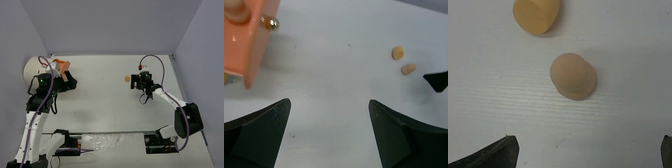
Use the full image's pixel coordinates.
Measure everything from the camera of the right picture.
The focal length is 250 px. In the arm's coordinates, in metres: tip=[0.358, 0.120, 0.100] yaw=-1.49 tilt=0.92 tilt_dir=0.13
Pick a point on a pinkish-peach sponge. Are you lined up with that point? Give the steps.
Pinkish-peach sponge: at (573, 76)
Going straight down, the gripper lands at: (595, 134)
Offset right in the picture ≈ -0.015 m
Offset up in the picture ≈ 0.047 m
Picture right, in the arm's axes = (cos(yaw), sin(yaw)) = (cos(-1.49), sin(-1.49)) = (0.081, -0.997)
Picture up, in the arm's axes = (-sin(yaw), cos(yaw)) = (0.997, 0.081)
Move = offset right × picture right + offset up × picture up = -0.015 × (0.081, -0.997) + 0.047 × (0.997, 0.081) = (0.046, 0.019) m
Target = tip + move = (0.358, 0.120) + (0.046, 0.019) = (0.404, 0.139) m
Length of the move = √(0.046² + 0.019²) = 0.050 m
Lined up (within 0.02 m)? 0.050 ≥ 0.02, so no
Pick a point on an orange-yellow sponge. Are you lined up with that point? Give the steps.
Orange-yellow sponge: at (537, 6)
Going straight down, the gripper lands at: (595, 134)
Offset right in the picture ≈ -0.049 m
Offset up in the picture ≈ 0.112 m
Picture right, in the arm's axes = (cos(yaw), sin(yaw)) = (cos(-1.49), sin(-1.49)) = (0.081, -0.997)
Picture up, in the arm's axes = (-sin(yaw), cos(yaw)) = (0.997, 0.081)
Move = offset right × picture right + offset up × picture up = -0.049 × (0.081, -0.997) + 0.112 × (0.997, 0.081) = (0.108, 0.058) m
Target = tip + move = (0.358, 0.120) + (0.108, 0.058) = (0.466, 0.178) m
Length of the move = √(0.108² + 0.058²) = 0.123 m
Lined up (within 0.02 m)? 0.123 ≥ 0.02, so no
